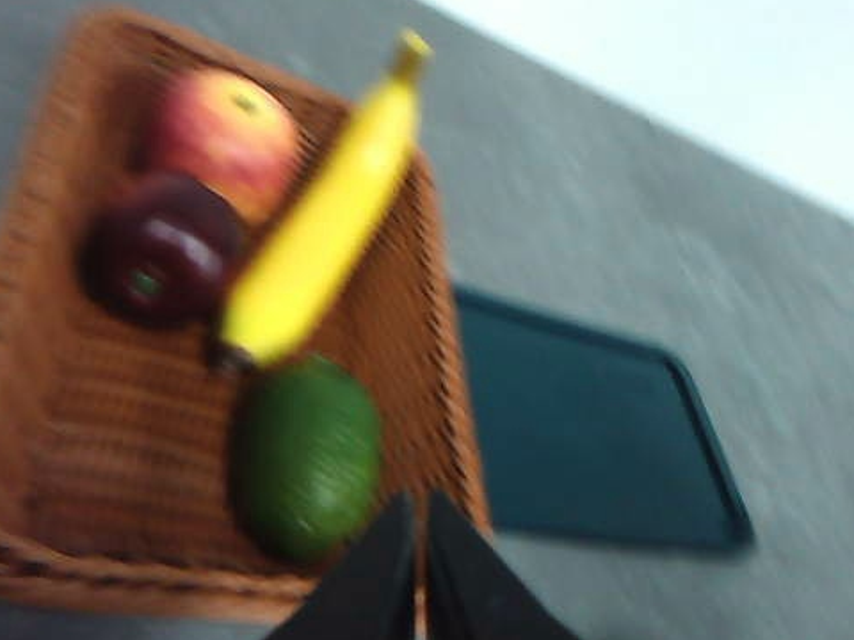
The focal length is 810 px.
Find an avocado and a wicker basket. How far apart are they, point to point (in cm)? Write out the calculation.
Avocado: pixel (305, 457), depth: about 29.9 cm
Wicker basket: pixel (36, 431), depth: about 29.5 cm
Difference in the image plane: about 9.7 cm
Depth difference = 29.9 - 29.5 = 0.4 cm
Total distance = sqrt(difference in the image plane^2 + depth difference^2) = sqrt(9.7^2 + 0.4^2) = 9.7 cm
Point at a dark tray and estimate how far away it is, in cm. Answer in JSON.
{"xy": [595, 448], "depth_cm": 48.8}
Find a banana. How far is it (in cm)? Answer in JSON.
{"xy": [322, 214], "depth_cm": 38.7}
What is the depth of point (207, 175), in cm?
35.7
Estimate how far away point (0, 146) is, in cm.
37.9
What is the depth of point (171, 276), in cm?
32.3
